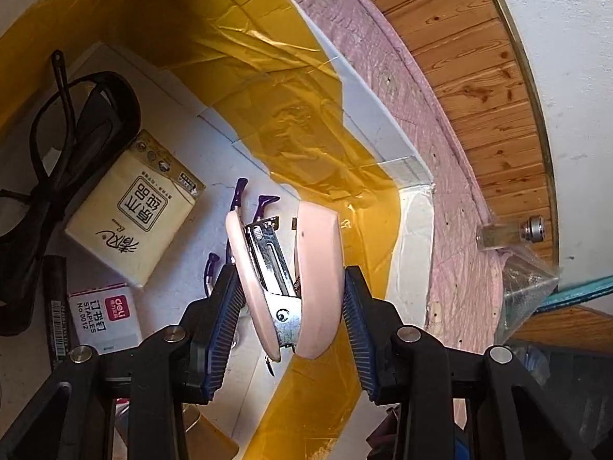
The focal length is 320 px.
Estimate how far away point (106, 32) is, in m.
0.152
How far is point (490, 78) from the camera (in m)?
0.488
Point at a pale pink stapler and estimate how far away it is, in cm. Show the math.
Position in the image: (297, 313)
Edge pixels: (243, 288), (344, 275)
Span in the image = √((344 − 243)² + (288 − 275)²) = 102 px
Actual span ≈ 3.6 cm
Distance from the camera = focal length × actual span / span in the image = 320 × 3.6 / 102 = 11.3 cm
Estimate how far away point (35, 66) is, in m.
0.100
